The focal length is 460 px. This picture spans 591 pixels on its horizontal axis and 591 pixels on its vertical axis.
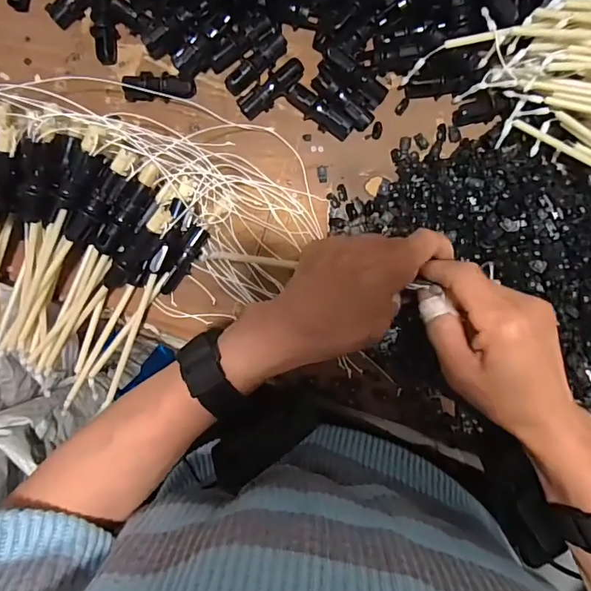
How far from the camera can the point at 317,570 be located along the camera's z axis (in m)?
0.224

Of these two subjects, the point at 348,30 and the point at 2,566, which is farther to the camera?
the point at 348,30

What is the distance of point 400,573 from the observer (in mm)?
232

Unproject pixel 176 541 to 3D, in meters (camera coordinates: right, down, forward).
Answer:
(-0.061, 0.122, 0.246)

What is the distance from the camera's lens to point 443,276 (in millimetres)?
307

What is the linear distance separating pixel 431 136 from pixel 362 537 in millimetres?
324

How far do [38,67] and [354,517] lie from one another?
470 millimetres

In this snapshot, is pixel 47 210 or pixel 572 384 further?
pixel 572 384

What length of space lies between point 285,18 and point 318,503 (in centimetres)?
39.2

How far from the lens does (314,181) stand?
41.7cm

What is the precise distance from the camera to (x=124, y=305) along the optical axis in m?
0.415

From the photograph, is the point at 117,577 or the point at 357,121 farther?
the point at 357,121

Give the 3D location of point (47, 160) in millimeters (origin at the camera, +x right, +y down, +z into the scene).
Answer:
(-185, -102, 329)

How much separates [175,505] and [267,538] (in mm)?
83

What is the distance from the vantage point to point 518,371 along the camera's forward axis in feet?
0.918

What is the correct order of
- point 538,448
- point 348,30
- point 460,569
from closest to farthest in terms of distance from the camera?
point 460,569 < point 538,448 < point 348,30

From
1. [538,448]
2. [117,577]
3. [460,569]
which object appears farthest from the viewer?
[538,448]

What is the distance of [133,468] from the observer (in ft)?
0.907

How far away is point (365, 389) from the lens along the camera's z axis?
0.413 meters

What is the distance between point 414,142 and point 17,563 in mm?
406

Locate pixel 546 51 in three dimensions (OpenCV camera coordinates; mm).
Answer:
(197, -193, 356)

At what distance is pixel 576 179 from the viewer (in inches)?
15.51

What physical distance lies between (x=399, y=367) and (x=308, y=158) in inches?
7.94
